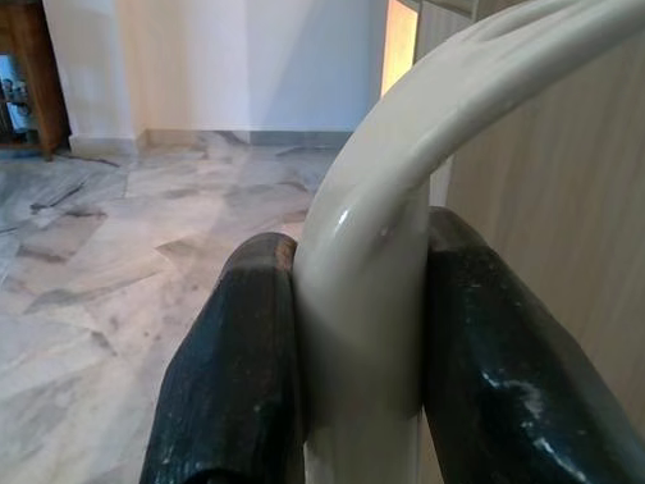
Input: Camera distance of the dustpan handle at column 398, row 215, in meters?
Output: 0.068 meters
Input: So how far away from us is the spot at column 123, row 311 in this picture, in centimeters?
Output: 137.5 centimeters
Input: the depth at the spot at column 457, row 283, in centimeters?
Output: 6.5 centimeters
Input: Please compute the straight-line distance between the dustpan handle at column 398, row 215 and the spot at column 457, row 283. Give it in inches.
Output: 0.5 inches
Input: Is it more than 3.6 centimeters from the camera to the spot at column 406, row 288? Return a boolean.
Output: True
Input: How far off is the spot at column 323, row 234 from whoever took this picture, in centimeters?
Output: 7.3 centimeters
